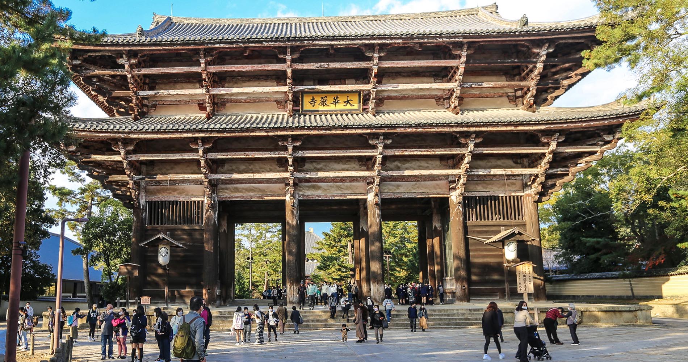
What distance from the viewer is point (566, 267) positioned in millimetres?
43000

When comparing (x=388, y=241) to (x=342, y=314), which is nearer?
(x=342, y=314)

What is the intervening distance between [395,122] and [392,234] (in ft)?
89.1

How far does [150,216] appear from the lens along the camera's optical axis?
69.4ft

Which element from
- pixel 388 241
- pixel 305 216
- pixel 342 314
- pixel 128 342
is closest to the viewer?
pixel 128 342

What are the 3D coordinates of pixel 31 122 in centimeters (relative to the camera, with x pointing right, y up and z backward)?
(-605, 112, -1002)

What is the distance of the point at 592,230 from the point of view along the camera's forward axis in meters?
33.3

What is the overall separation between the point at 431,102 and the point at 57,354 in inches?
653

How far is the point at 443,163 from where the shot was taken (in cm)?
2211

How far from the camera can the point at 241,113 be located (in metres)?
22.1

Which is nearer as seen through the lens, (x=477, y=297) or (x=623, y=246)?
(x=477, y=297)

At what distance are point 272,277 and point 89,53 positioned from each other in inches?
1588

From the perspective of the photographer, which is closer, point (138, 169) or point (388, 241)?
point (138, 169)

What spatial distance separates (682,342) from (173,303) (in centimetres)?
1718

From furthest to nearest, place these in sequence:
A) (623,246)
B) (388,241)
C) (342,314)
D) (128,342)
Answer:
(388,241) > (623,246) > (342,314) > (128,342)

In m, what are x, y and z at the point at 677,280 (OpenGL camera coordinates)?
(16.38, -4.89, -25.45)

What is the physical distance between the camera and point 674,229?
2559 cm

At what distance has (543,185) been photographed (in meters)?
22.3

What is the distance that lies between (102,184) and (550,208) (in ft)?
117

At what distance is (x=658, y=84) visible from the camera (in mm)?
16938

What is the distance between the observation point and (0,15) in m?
10.2

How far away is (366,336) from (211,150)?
9.89 meters

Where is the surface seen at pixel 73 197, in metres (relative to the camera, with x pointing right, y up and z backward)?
(-19.44, -1.18, -37.19)
